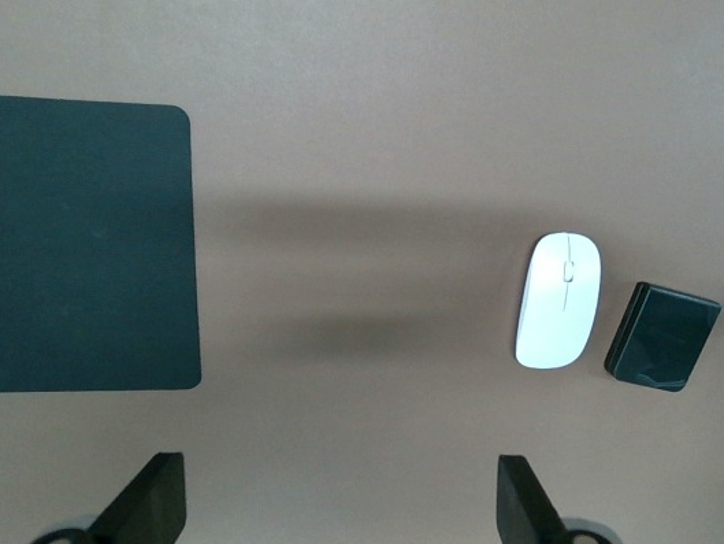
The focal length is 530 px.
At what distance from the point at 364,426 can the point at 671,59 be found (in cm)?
36.2

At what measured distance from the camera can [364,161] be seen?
0.371 meters

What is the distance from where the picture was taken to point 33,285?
370mm

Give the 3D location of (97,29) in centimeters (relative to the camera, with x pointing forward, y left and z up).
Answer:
(32.8, 16.3, 15.0)

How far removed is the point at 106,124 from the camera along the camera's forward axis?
0.344 metres

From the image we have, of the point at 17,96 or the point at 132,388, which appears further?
the point at 132,388

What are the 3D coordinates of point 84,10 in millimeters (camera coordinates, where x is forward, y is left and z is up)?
(324, 170, 160)

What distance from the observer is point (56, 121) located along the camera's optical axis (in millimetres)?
340

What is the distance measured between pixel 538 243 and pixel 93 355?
34.1 centimetres

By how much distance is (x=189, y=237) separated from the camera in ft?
1.222

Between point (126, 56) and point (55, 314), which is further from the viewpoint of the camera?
point (55, 314)

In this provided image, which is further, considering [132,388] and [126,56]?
[132,388]

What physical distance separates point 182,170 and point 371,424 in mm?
244

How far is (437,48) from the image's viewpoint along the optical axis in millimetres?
354

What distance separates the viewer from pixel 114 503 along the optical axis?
0.408 ft

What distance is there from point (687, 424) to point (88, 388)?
0.510 meters

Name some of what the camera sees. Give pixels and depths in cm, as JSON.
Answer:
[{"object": "phone", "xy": [664, 336], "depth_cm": 43.1}, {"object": "mat", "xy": [69, 239], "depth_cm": 36.3}, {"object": "mouse", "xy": [561, 300], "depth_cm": 39.7}]

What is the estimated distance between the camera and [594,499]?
48.9 centimetres
